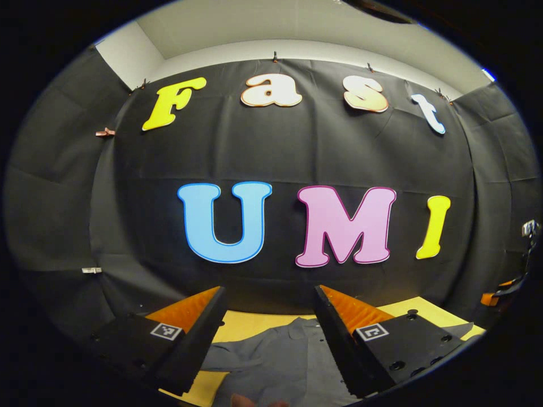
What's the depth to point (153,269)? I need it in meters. 0.618 m
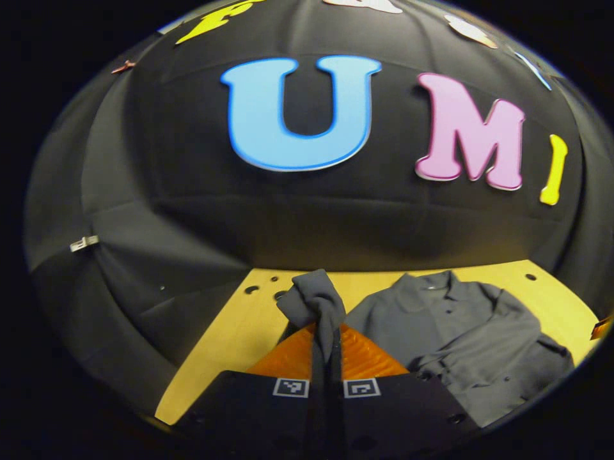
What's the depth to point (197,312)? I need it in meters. 0.557 m
